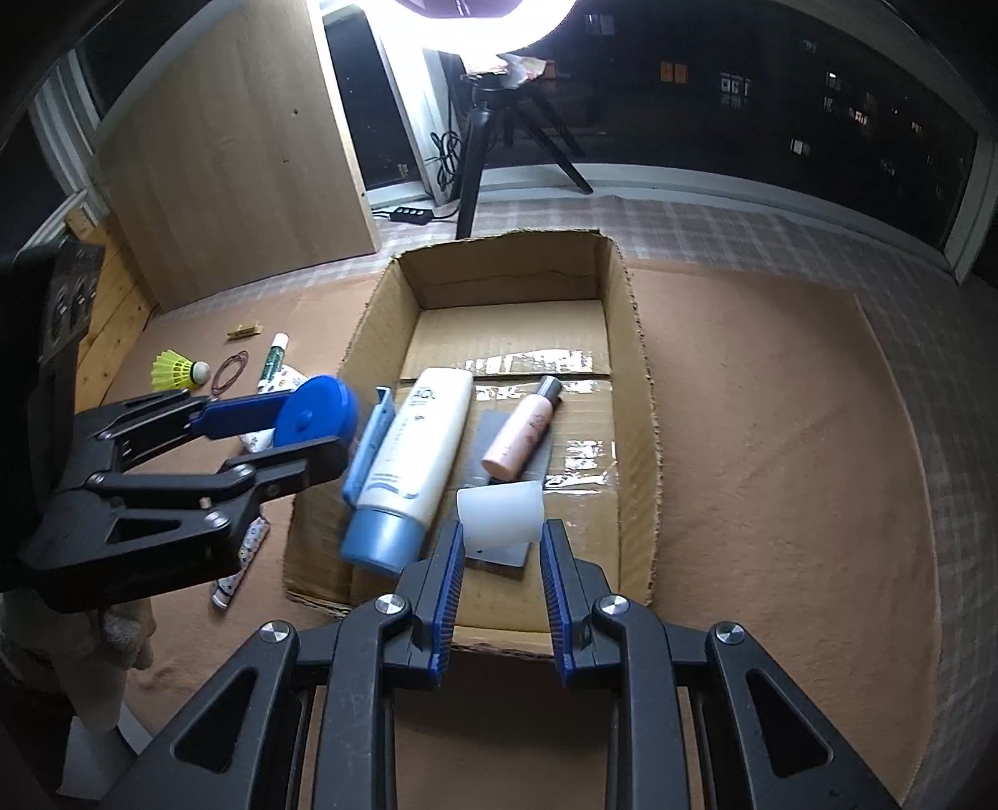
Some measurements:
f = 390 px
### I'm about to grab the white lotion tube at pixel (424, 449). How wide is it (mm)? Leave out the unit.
43

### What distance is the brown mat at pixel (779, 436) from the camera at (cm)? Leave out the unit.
20.8

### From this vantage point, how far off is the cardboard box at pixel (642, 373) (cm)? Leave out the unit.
18.1

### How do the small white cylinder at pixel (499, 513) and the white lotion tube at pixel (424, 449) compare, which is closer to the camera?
small white cylinder

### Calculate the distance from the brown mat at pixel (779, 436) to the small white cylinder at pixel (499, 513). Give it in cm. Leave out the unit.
20.6

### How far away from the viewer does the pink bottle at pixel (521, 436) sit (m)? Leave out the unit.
0.219

